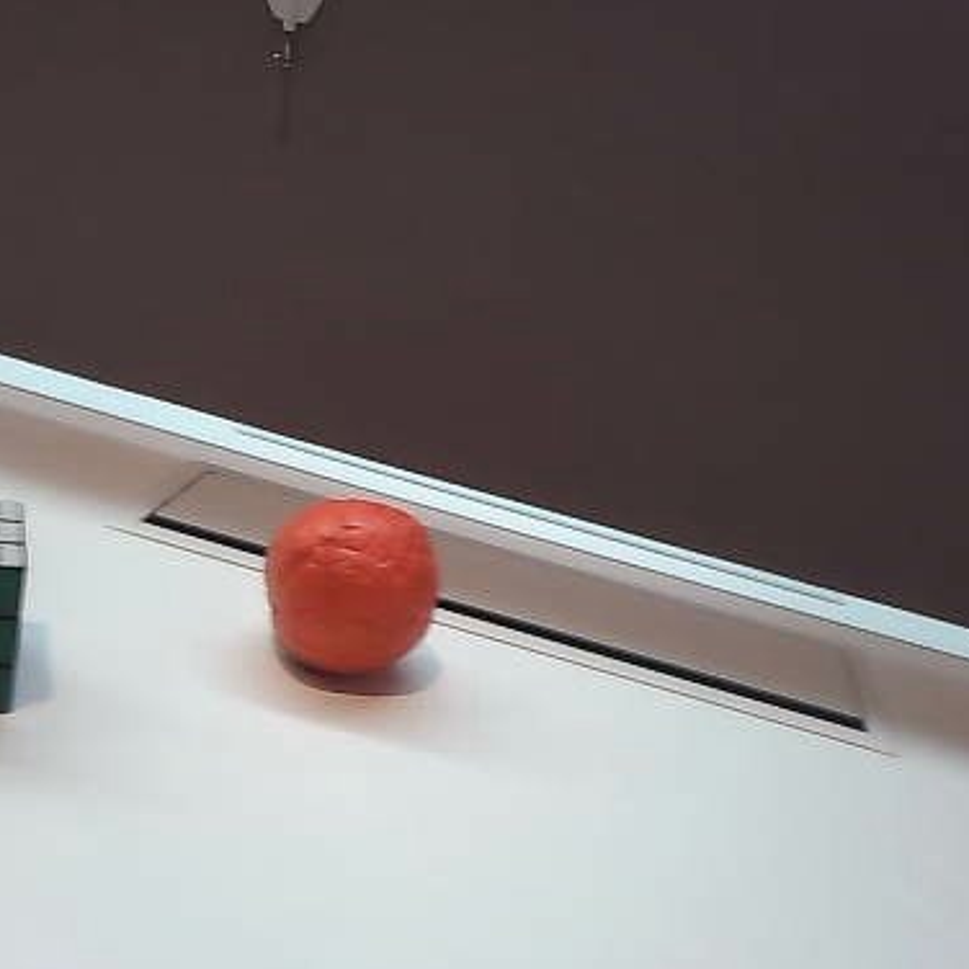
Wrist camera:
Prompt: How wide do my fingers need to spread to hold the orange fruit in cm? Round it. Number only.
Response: 7

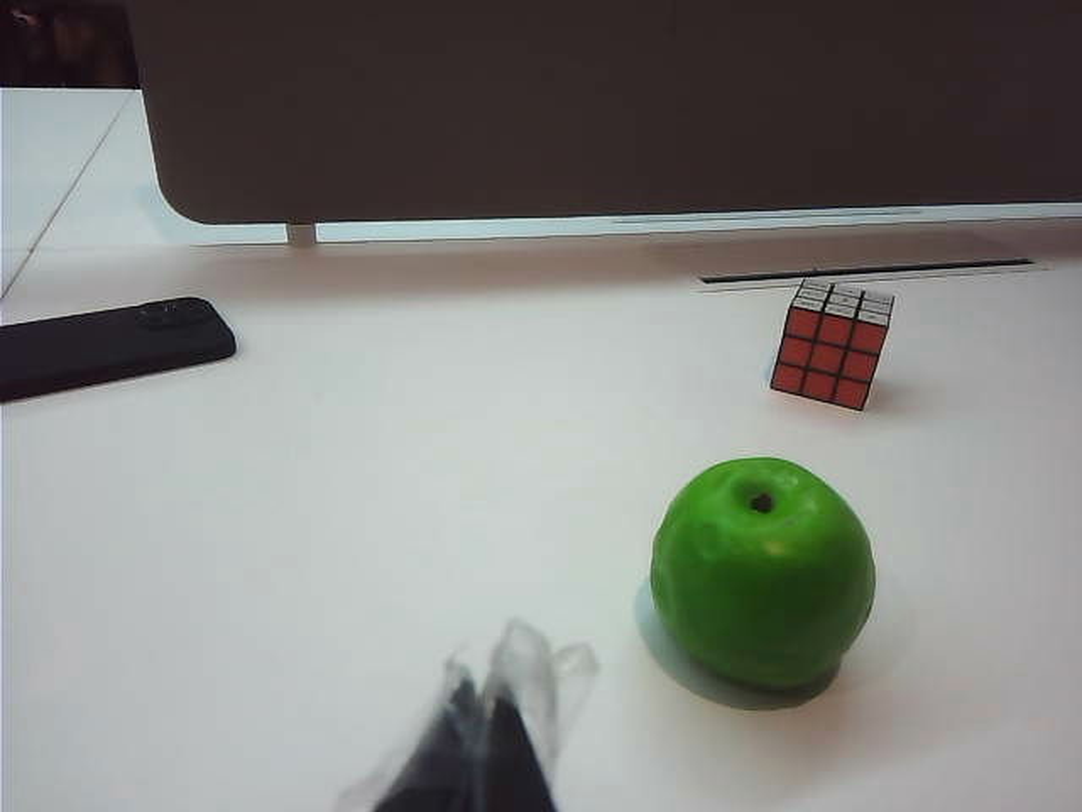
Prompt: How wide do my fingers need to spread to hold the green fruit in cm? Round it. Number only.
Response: 8

